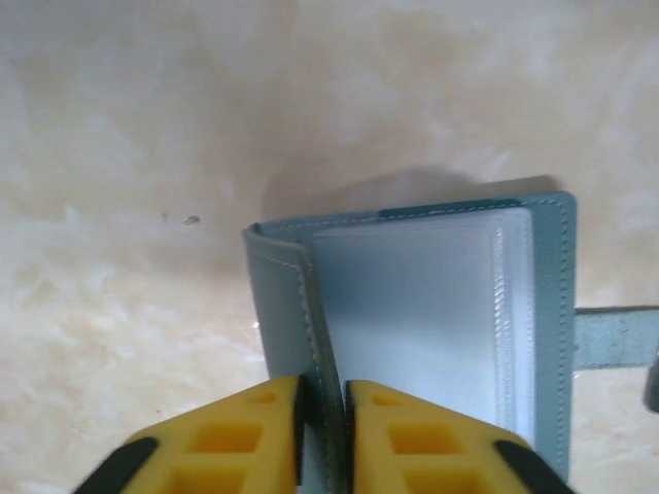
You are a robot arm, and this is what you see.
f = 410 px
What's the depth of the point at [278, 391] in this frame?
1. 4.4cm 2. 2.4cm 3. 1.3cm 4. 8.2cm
4
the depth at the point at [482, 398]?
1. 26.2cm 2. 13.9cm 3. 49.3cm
2
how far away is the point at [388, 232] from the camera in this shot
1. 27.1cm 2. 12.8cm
2
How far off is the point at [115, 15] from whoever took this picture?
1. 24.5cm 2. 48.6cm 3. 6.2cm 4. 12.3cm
4
